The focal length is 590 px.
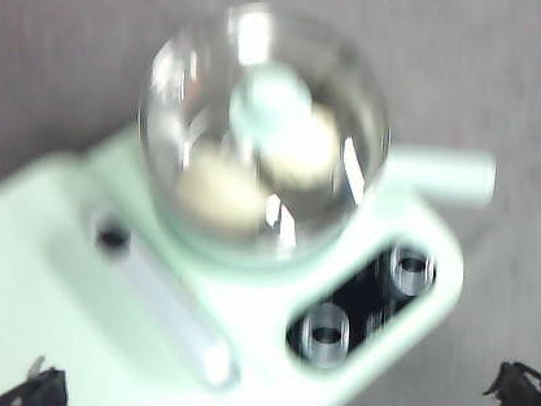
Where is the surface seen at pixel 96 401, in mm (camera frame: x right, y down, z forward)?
(-106, 121, 355)

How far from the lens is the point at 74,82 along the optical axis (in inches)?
20.84

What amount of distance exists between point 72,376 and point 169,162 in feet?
0.473

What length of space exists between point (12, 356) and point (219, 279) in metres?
0.140

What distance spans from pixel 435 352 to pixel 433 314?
6.3cm

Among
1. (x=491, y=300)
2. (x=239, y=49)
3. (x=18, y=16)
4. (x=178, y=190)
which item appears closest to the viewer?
(x=178, y=190)

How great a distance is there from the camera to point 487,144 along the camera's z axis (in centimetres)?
55.2

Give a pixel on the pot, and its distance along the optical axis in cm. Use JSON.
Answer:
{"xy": [264, 126], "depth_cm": 33.4}

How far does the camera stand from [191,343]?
0.336 meters

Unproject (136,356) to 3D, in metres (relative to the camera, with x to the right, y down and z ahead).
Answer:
(-0.084, 0.096, 0.367)

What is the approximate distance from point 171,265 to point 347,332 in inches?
5.22

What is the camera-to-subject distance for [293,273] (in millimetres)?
413

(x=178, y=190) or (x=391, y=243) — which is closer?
(x=178, y=190)

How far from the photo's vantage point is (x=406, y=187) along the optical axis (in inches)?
15.87

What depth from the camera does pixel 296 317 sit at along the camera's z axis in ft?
1.356

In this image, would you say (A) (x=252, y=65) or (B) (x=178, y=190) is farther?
(A) (x=252, y=65)

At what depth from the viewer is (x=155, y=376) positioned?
0.363m

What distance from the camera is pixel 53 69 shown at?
53.2 cm
